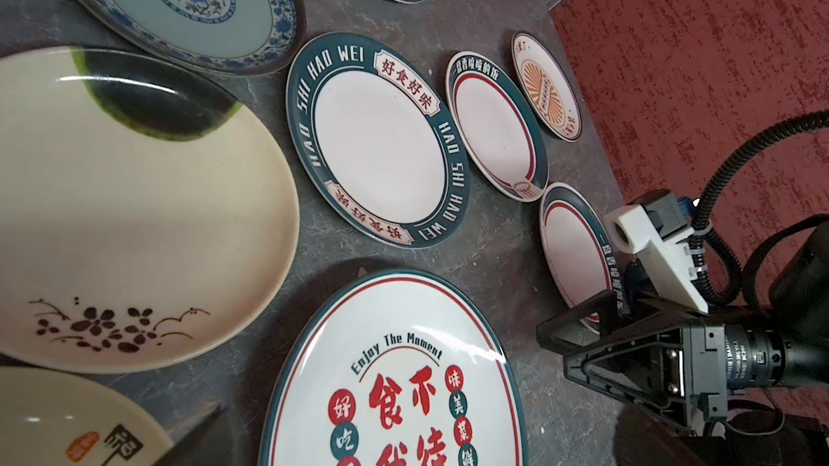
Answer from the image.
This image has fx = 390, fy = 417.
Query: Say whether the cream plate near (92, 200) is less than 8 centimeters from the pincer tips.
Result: nope
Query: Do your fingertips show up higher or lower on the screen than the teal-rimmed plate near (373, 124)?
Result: lower
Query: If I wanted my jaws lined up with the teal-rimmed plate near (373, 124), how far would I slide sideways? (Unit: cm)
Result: 4.0 centimeters left
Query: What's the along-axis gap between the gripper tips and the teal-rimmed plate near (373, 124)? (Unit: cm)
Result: 26.3 centimeters
